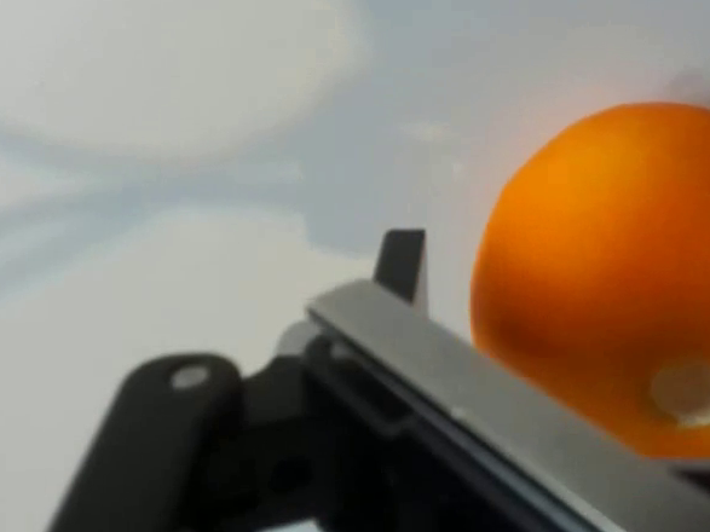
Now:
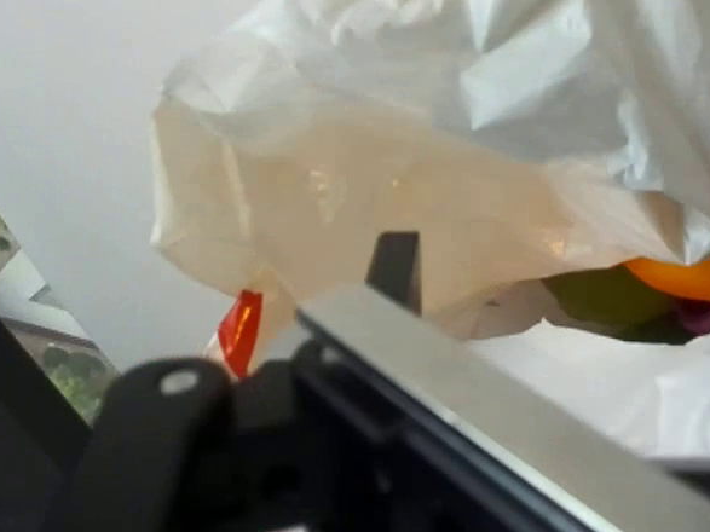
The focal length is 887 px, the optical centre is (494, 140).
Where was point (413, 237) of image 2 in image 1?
on the gripper
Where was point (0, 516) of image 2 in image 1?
out of view
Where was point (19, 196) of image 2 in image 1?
out of view
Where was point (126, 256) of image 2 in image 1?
out of view
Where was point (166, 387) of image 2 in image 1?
on the gripper
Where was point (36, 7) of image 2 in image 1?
out of view
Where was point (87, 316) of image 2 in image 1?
out of view
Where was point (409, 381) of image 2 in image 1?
on the gripper
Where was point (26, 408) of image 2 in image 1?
out of view
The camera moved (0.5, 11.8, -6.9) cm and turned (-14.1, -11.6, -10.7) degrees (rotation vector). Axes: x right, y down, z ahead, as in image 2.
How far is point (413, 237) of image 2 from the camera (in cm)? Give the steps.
Match in image 1: it moves with the camera, so can't triangulate
Estimated depth ≈ 14.7 cm
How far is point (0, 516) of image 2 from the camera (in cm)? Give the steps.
Match in image 1: out of view, so can't triangulate
Estimated depth ≈ 103.0 cm
